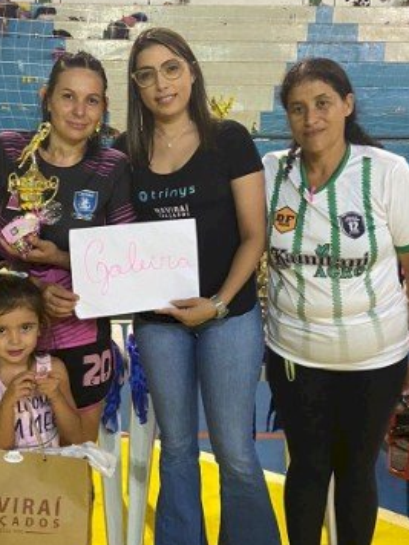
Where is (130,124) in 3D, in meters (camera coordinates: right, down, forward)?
(-0.20, -0.40, 1.98)

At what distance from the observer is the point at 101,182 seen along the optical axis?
1.95 m

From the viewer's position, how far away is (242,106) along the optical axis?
28.7 feet

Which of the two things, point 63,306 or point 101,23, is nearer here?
point 63,306

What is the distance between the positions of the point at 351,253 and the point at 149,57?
73cm

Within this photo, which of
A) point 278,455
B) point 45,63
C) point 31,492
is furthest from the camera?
point 45,63

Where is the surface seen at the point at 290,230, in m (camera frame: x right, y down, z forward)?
(0.23, -0.11, 1.97)

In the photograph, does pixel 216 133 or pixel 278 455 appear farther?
pixel 278 455

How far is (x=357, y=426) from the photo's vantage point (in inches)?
79.9

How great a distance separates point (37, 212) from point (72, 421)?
577 millimetres

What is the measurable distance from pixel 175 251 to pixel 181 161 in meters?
0.24

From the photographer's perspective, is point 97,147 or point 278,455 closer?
point 97,147

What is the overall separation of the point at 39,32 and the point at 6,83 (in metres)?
0.73

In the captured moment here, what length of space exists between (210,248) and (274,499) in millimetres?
1478

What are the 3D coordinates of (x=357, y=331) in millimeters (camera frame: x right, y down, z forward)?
(401, 154, 1950)

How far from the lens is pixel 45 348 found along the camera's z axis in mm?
2041

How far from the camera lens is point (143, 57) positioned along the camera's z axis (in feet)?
6.22

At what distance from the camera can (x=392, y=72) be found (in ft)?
30.1

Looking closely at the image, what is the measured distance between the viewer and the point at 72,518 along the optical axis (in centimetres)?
182

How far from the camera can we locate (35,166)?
195 cm

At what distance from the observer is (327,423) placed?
2.05 metres

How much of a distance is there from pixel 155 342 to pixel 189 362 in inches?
4.4

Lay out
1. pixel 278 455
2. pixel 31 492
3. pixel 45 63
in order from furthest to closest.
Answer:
pixel 45 63 > pixel 278 455 > pixel 31 492
